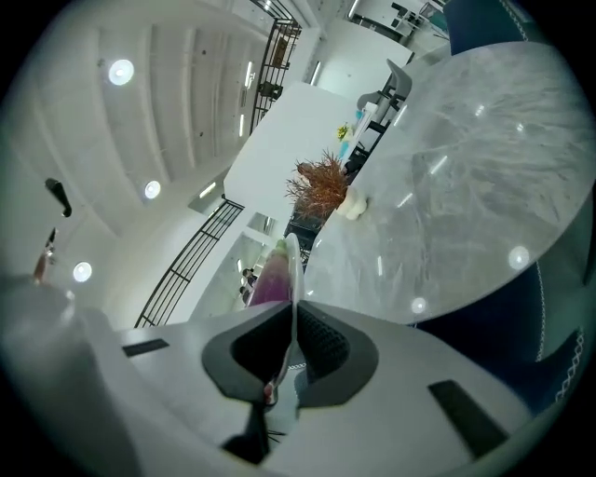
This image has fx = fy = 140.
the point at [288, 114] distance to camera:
2.52m
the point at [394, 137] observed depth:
0.39m
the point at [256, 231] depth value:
4.81m
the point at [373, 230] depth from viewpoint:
0.35m
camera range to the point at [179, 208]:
4.46m
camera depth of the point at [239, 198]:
4.97m
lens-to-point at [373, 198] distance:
0.41m
